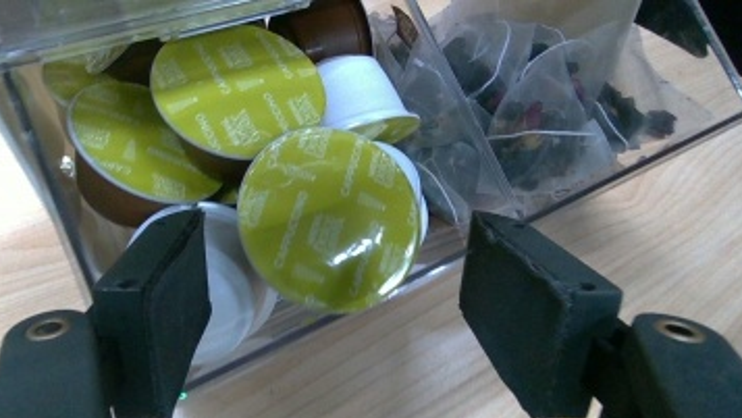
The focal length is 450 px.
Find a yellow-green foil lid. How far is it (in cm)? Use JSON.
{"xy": [327, 206], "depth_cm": 12.4}
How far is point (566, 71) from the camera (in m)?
0.172
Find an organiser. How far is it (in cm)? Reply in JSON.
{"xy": [34, 46], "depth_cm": 10.5}
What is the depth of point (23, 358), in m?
0.064
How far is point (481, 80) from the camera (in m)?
0.201
